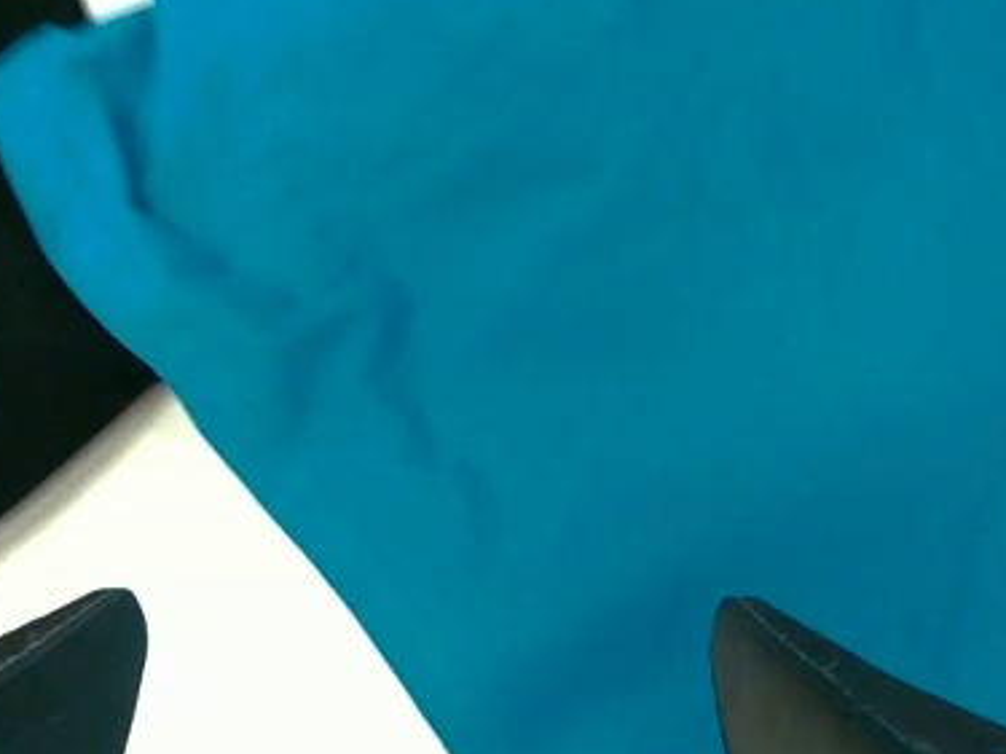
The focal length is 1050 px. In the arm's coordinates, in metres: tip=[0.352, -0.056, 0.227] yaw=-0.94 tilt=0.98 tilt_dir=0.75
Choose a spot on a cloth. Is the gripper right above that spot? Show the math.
Cloth: pixel (631, 232)
Going straight down, the gripper lands at: (553, 600)
Gap right in the picture ~ 0.027 m
Gap up in the picture ~ 0.122 m
Picture right, in the arm's axes = (cos(yaw), sin(yaw)) = (cos(-0.94), sin(-0.94)) = (0.590, -0.808)
Picture up, in the arm's axes = (-sin(yaw), cos(yaw)) = (0.808, 0.590)
Move = gap right * picture right + gap up * picture up = 0.027 * (0.590, -0.808) + 0.122 * (0.808, 0.590) = (0.115, 0.050) m
New position = tip + move = (0.352, -0.056) + (0.115, 0.050) = (0.467, -0.006) m
Length of the move = sqrt(0.115**2 + 0.050**2) = 0.125 m
Lined up (within 0.02 m)? 0.125 >= 0.02, so no
